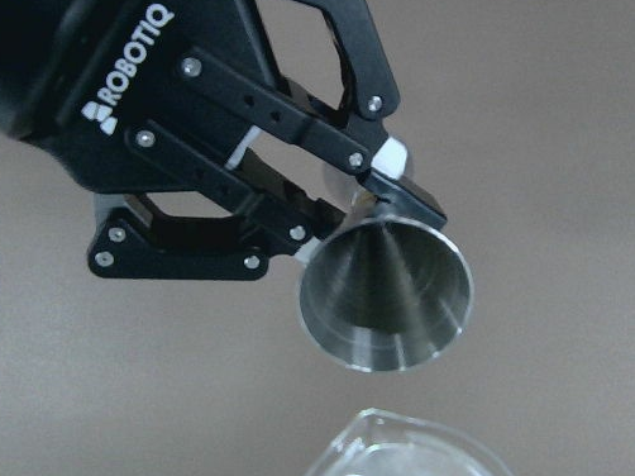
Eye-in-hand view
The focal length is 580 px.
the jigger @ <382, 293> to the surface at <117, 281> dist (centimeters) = 28.8
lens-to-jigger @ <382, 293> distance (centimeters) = 18.5
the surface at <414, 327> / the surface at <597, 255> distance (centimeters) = 25.3
